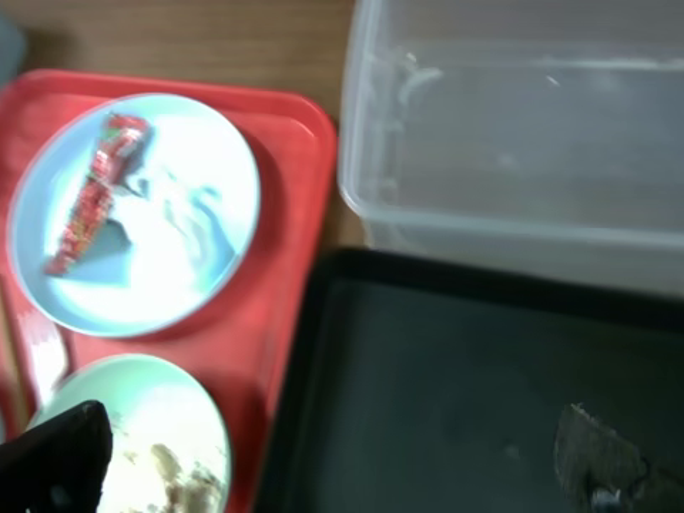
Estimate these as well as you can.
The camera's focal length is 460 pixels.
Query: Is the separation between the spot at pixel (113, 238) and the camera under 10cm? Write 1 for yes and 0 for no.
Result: 0
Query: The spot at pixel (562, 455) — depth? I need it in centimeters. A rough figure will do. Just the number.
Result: 9
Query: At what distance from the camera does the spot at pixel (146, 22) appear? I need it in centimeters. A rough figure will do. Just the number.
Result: 41
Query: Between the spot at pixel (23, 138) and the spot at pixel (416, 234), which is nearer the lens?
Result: spot at pixel (416, 234)
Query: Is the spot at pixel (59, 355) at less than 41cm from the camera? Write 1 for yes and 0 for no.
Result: 1
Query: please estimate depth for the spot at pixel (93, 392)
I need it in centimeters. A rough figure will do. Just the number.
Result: 26
